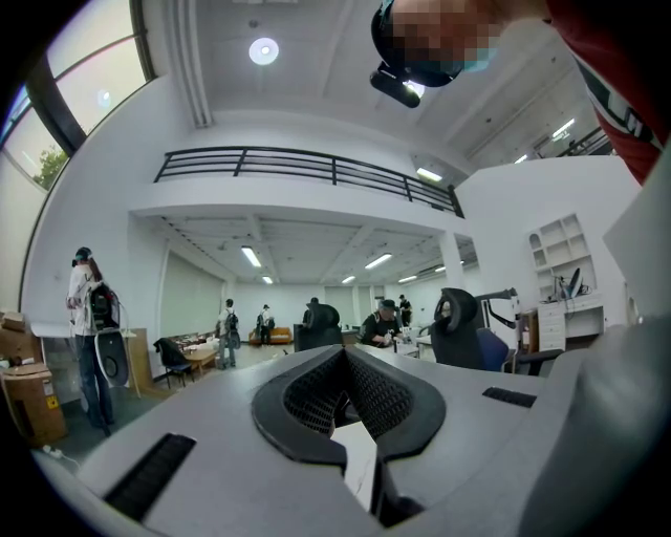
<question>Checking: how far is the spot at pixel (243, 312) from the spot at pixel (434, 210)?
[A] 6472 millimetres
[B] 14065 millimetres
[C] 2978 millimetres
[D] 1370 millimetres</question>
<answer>A</answer>
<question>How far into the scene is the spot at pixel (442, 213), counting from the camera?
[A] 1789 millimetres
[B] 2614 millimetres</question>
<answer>B</answer>
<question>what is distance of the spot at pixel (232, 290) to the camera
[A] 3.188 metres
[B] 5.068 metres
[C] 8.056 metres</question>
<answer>B</answer>
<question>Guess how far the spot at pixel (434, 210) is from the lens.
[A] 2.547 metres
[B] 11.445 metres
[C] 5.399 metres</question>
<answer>A</answer>
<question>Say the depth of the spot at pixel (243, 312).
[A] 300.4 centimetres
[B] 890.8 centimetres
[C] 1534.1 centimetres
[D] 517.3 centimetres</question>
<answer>D</answer>
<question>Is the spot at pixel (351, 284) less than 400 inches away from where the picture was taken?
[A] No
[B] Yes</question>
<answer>B</answer>
